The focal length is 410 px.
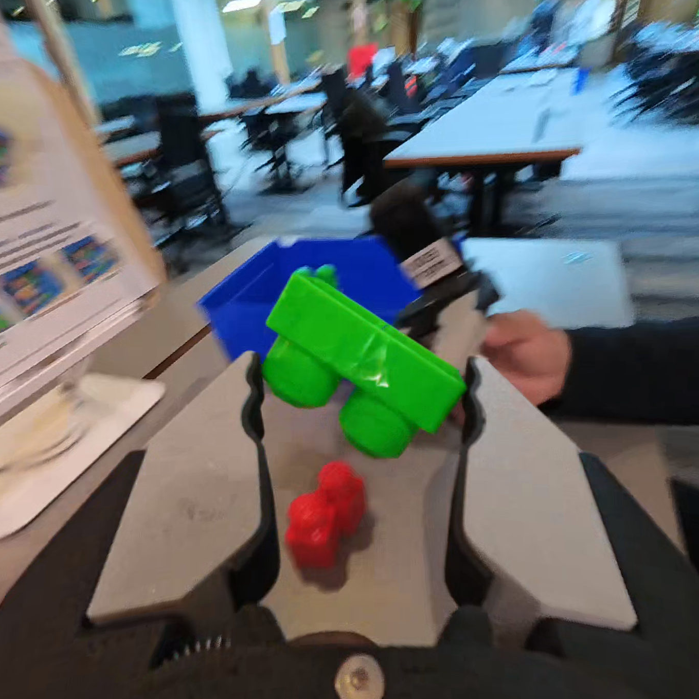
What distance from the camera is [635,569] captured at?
2.41 inches

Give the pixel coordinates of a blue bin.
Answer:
(255, 295)

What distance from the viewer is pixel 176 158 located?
2.93m

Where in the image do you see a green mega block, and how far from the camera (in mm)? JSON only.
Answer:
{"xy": [352, 354], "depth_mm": 123}

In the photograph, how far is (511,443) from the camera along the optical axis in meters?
0.09

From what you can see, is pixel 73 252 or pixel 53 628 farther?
pixel 73 252

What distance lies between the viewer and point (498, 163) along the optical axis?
1.67m

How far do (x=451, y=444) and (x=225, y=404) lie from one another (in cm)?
32.8

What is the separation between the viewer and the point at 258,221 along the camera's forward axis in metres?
3.85

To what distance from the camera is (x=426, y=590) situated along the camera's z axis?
0.911 ft

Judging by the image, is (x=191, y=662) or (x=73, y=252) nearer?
(x=191, y=662)

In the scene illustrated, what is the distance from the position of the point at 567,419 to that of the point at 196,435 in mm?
399

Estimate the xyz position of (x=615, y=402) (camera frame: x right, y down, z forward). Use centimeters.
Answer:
(24.5, 5.1, 36.6)

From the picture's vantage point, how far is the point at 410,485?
357 mm

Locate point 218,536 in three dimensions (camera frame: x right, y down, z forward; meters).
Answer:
(-0.022, 0.033, 0.069)

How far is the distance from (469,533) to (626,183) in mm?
4334

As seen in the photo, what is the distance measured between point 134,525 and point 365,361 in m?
0.07

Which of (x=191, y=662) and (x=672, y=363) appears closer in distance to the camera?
(x=191, y=662)

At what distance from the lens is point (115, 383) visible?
0.56 meters

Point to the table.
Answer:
(213, 343)

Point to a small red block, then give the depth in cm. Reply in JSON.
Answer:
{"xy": [325, 514], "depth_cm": 28.8}
